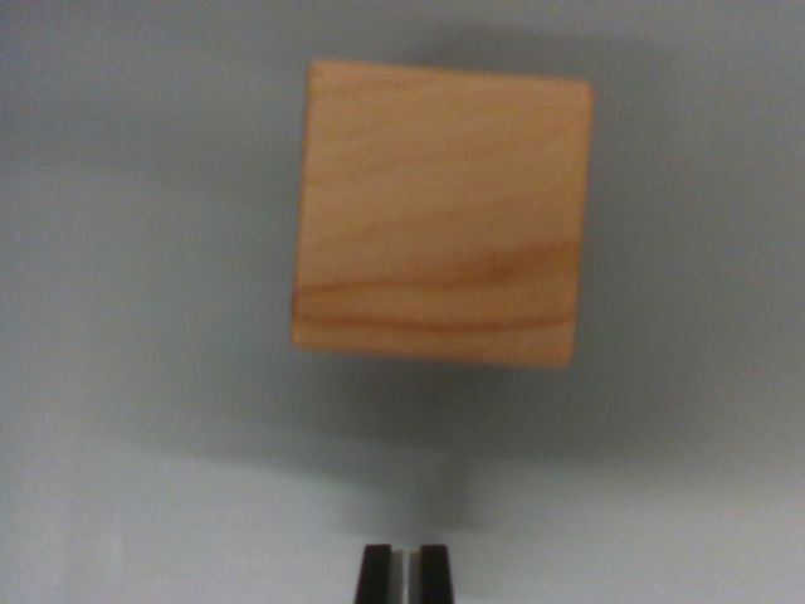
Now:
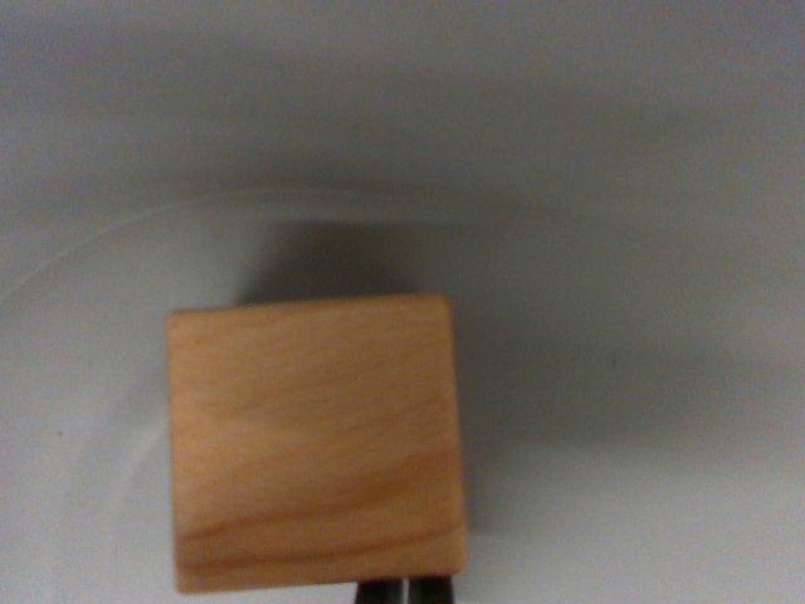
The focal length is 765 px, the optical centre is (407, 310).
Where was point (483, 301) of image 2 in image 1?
out of view
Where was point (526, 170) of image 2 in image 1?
out of view
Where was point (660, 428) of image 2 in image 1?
out of view
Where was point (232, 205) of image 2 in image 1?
out of view
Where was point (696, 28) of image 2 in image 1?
out of view
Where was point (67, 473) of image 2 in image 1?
out of view
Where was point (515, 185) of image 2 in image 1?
out of view
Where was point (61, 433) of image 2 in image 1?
out of view
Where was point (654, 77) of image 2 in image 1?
out of view
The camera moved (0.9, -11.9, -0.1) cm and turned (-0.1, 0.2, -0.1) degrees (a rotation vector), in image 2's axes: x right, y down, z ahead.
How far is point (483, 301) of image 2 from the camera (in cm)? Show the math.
Same point in image 1: out of view, so can't triangulate
Depth by eye ~ 15.8 cm
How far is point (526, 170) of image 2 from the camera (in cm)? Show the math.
Same point in image 1: out of view, so can't triangulate
Depth by eye ~ 15.7 cm
